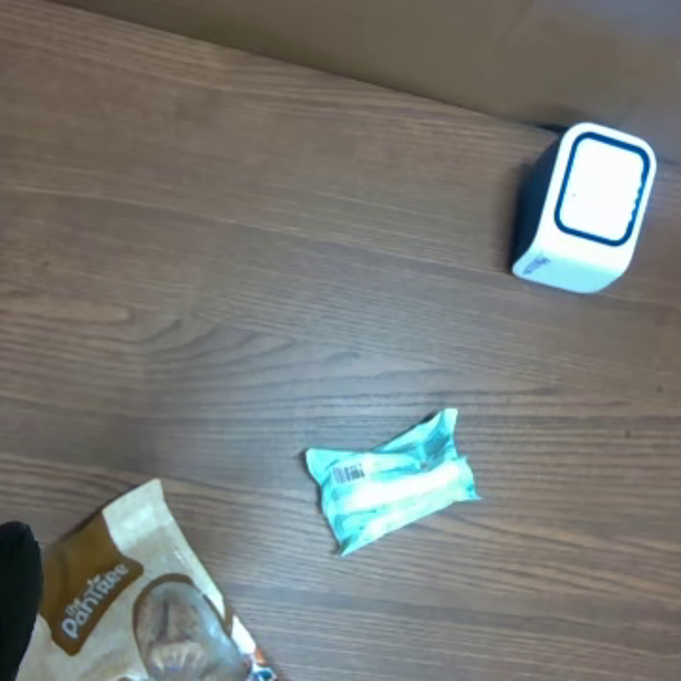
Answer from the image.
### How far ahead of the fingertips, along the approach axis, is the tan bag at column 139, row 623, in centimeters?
21.1 cm.

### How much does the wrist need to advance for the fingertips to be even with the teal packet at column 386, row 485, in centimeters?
31.9 cm.

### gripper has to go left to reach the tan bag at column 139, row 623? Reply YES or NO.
YES.

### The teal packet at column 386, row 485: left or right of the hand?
Right.

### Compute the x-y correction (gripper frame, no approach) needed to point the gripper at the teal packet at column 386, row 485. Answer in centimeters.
2.3 cm to the right, then 24.4 cm down.

